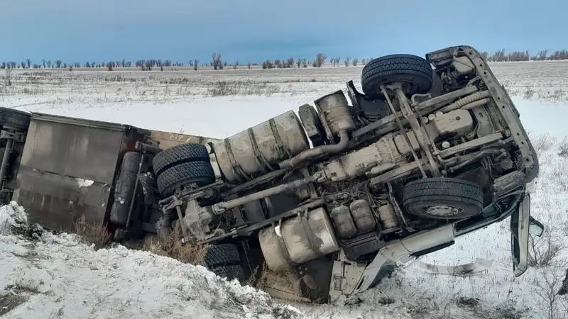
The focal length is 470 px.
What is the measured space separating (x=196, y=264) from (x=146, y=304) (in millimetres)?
1532

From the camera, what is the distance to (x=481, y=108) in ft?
16.0

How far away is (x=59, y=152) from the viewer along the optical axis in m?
6.04

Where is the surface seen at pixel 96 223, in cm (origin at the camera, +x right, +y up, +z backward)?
(-228, -78, -574)

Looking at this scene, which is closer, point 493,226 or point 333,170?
point 333,170

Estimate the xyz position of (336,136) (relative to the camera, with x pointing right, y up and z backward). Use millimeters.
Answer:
(584, 258, -5262)

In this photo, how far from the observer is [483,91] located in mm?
4887

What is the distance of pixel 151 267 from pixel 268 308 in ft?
3.66

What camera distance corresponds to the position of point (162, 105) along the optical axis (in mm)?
17891

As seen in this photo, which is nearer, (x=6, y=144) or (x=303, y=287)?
(x=303, y=287)

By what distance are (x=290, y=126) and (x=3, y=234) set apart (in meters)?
3.09

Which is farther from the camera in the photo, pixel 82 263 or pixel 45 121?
pixel 45 121

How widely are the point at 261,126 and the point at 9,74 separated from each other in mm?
41289

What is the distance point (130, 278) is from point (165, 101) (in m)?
16.1

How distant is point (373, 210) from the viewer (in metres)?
5.13

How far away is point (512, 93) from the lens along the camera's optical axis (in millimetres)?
18672

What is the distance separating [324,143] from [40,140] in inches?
146

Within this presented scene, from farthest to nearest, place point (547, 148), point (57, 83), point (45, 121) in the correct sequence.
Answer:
point (57, 83), point (547, 148), point (45, 121)

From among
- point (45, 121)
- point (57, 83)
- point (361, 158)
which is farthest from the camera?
point (57, 83)

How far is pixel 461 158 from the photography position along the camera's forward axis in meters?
4.74

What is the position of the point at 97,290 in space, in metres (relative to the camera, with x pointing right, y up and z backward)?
(-1.44, -1.01, -3.64)

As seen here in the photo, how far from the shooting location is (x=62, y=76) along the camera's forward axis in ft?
127

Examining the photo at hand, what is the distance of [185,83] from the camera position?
3048 cm
